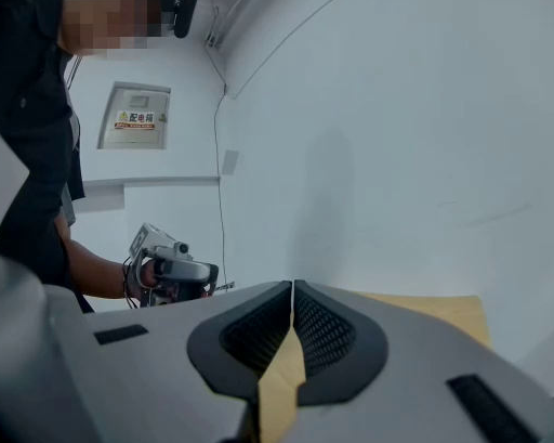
| pixel <285, 174> camera depth (centimeters) | 80.0 |
| depth reading for pixel <324, 51> (centimeters) | 49.2 |
| camera range to pixel <412, 168> (centimeters) | 37.9 |
| pixel <333, 179> distance from pixel <189, 96> (centimeters) | 131.9 |
| 3D dist pixel <324, 51> to pixel <394, 119> (centimeters) | 49.3 |
